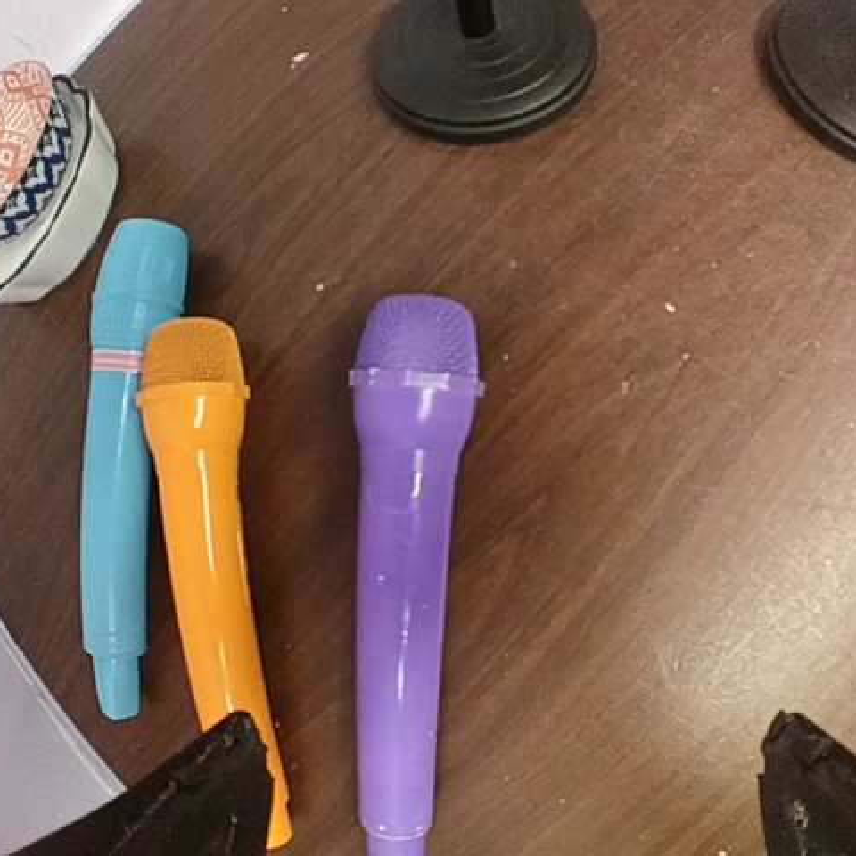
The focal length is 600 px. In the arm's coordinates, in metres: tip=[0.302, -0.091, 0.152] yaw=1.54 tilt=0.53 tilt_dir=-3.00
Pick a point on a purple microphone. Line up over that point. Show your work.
Purple microphone: at (416, 384)
Going straight down, the gripper lands at: (551, 613)
Offset right in the picture ≈ -0.043 m
Offset up in the picture ≈ 0.083 m
Picture right, in the arm's axes = (cos(yaw), sin(yaw)) = (cos(1.54), sin(1.54)) = (0.031, 1.000)
Picture up, in the arm's axes = (-sin(yaw), cos(yaw)) = (-1.000, 0.031)
Move = offset right * picture right + offset up * picture up = -0.043 * (0.031, 1.000) + 0.083 * (-1.000, 0.031) = (-0.084, -0.040) m
New position = tip + move = (0.302, -0.091) + (-0.084, -0.040) = (0.218, -0.131) m
Distance to move = sqrt((-0.084)^2 + (-0.040)^2) = 0.093 m
Already lined up (within 0.02 m)? 0.093 >= 0.02, so no
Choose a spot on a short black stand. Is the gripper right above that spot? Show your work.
Short black stand: at (464, 70)
Going straight down, the gripper lands at: (551, 613)
Offset right in the picture ≈ -0.036 m
Offset up in the picture ≈ 0.237 m
Picture right, in the arm's axes = (cos(yaw), sin(yaw)) = (cos(1.54), sin(1.54)) = (0.031, 1.000)
Picture up, in the arm's axes = (-sin(yaw), cos(yaw)) = (-1.000, 0.031)
Move = offset right * picture right + offset up * picture up = -0.036 * (0.031, 1.000) + 0.237 * (-1.000, 0.031) = (-0.238, -0.029) m
New position = tip + move = (0.302, -0.091) + (-0.238, -0.029) = (0.064, -0.120) m
Distance to move = sqrt((-0.238)^2 + (-0.029)^2) = 0.240 m
Lined up (within 0.02 m)? 0.240 >= 0.02, so no
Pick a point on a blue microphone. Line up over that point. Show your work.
Blue microphone: at (139, 295)
Going straight down, the gripper lands at: (551, 613)
Offset right in the picture ≈ -0.175 m
Offset up in the picture ≈ 0.130 m
Picture right, in the arm's axes = (cos(yaw), sin(yaw)) = (cos(1.54), sin(1.54)) = (0.031, 1.000)
Picture up, in the arm's axes = (-sin(yaw), cos(yaw)) = (-1.000, 0.031)
Move = offset right * picture right + offset up * picture up = -0.175 * (0.031, 1.000) + 0.130 * (-1.000, 0.031) = (-0.135, -0.171) m
New position = tip + move = (0.302, -0.091) + (-0.135, -0.171) = (0.167, -0.262) m
Distance to move = sqrt((-0.135)^2 + (-0.171)^2) = 0.218 m
Already lined up (within 0.02 m)? 0.218 >= 0.02, so no
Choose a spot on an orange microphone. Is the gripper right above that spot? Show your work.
Orange microphone: at (195, 393)
Going straight down, the gripper lands at: (551, 613)
Offset right in the picture ≈ -0.134 m
Offset up in the picture ≈ 0.083 m
Picture right, in the arm's axes = (cos(yaw), sin(yaw)) = (cos(1.54), sin(1.54)) = (0.031, 1.000)
Picture up, in the arm's axes = (-sin(yaw), cos(yaw)) = (-1.000, 0.031)
Move = offset right * picture right + offset up * picture up = -0.134 * (0.031, 1.000) + 0.083 * (-1.000, 0.031) = (-0.087, -0.131) m
New position = tip + move = (0.302, -0.091) + (-0.087, -0.131) = (0.215, -0.222) m
Distance to move = sqrt((-0.087)^2 + (-0.131)^2) = 0.157 m
Lined up (within 0.02 m)? 0.157 >= 0.02, so no
